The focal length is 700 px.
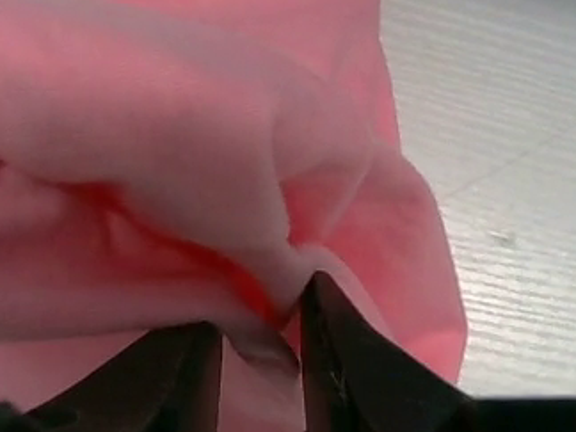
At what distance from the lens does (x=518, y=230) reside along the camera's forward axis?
0.230 meters

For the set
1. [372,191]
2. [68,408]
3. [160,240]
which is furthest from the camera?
[372,191]

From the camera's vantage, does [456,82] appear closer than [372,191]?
No

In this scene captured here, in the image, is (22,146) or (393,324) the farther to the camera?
(393,324)

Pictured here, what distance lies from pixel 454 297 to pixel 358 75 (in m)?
0.075

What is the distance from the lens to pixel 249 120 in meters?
0.123

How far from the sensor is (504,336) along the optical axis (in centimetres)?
22.6

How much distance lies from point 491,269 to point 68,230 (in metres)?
0.146

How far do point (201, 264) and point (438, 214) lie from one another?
0.311 feet

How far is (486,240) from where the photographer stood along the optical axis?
0.230m

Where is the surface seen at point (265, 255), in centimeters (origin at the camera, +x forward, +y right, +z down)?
(13.3, -0.5, 0.7)

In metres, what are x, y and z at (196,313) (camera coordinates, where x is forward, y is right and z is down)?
(0.132, -0.018, 0.018)

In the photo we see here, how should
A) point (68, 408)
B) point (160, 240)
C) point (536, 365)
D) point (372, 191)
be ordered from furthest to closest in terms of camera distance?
point (536, 365) → point (372, 191) → point (160, 240) → point (68, 408)

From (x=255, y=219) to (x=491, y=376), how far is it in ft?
0.421

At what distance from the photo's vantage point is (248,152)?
4.87 inches

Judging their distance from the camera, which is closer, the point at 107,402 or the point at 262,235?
the point at 107,402

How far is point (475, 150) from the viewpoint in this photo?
0.233 meters

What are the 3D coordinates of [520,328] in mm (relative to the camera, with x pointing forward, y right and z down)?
(227, 73, 36)

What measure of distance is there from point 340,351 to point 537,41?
17.6 centimetres

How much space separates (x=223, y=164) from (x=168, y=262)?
2.5 cm

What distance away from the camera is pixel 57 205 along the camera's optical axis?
12.6 cm

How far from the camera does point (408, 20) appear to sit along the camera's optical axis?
238 millimetres

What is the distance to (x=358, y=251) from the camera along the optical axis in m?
0.193
